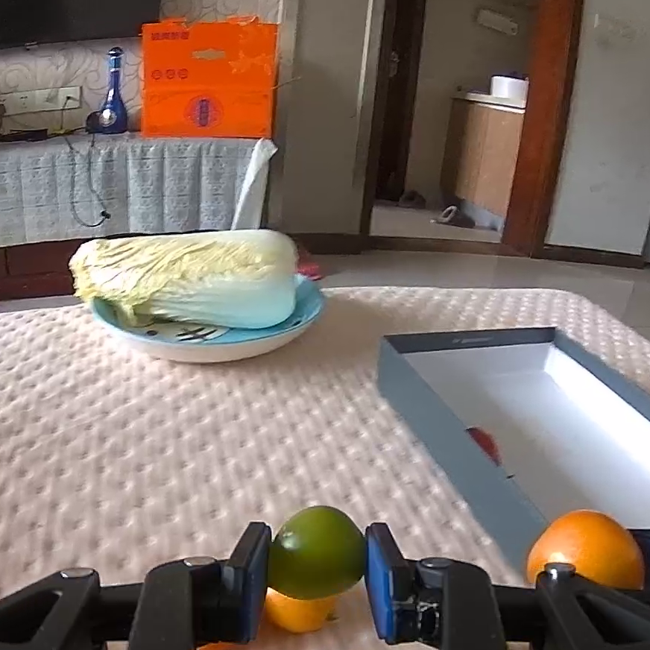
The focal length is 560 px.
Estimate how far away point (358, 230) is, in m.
2.267
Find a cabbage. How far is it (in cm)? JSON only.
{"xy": [235, 280], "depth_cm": 43.4}
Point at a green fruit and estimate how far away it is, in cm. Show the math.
Position in the image: (317, 552)
Edge pixels: (317, 506), (317, 598)
Size in pixels = 598 - 506 = 92 px
Actual size ≈ 2.5 cm
Depth = focal length * actual size / size in pixels = 560 * 2.5 / 92 = 15.2 cm
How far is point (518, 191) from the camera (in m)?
2.593
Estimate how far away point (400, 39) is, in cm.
289.4
